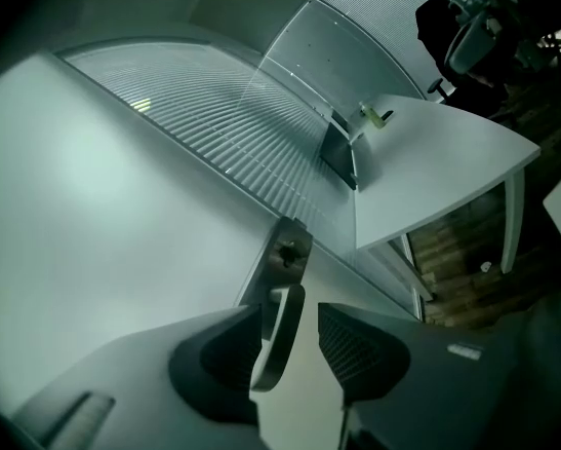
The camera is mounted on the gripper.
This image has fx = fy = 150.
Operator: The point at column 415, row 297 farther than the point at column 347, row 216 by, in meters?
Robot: 0.123 m
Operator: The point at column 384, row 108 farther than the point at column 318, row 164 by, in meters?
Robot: 0.312 m
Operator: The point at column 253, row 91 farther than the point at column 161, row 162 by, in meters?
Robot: 0.417 m
